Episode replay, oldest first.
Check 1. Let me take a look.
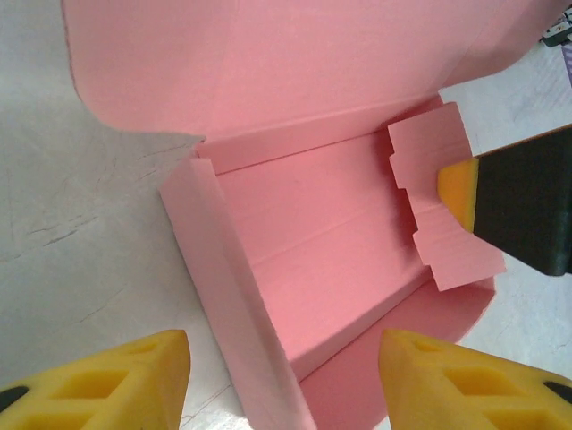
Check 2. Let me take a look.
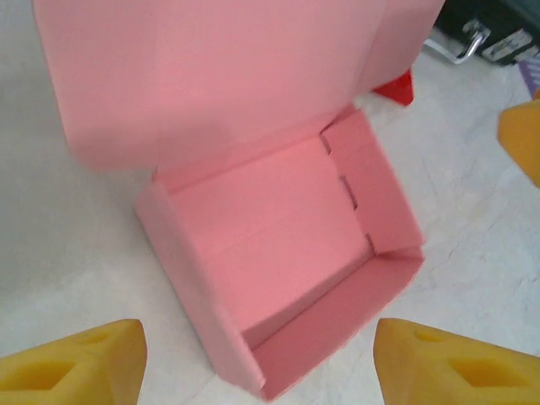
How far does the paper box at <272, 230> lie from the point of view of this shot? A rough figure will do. approximately 23 centimeters
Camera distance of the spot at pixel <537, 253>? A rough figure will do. approximately 41 centimeters
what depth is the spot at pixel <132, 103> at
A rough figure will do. approximately 12 centimeters
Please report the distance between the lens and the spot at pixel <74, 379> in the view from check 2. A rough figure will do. approximately 6 centimeters
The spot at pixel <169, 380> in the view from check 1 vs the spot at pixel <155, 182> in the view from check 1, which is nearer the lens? the spot at pixel <169, 380> in the view from check 1
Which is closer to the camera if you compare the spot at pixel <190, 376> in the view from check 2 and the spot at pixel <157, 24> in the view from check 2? the spot at pixel <157, 24> in the view from check 2
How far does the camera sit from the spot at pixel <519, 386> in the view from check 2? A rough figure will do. approximately 6 centimeters
